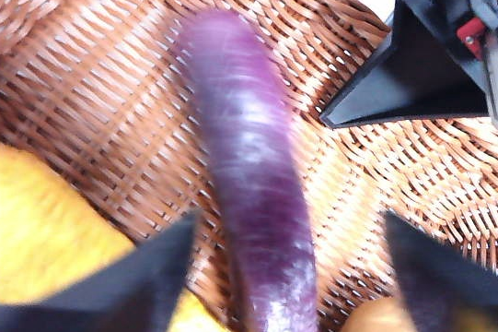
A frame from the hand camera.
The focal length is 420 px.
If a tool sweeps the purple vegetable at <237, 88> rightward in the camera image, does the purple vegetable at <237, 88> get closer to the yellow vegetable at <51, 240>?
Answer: No.
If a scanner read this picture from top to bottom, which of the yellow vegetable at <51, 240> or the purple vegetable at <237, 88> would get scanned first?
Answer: The purple vegetable.
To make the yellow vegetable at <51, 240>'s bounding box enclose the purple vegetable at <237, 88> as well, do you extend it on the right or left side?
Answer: Right.
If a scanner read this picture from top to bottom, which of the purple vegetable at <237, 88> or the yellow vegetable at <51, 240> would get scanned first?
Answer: The purple vegetable.
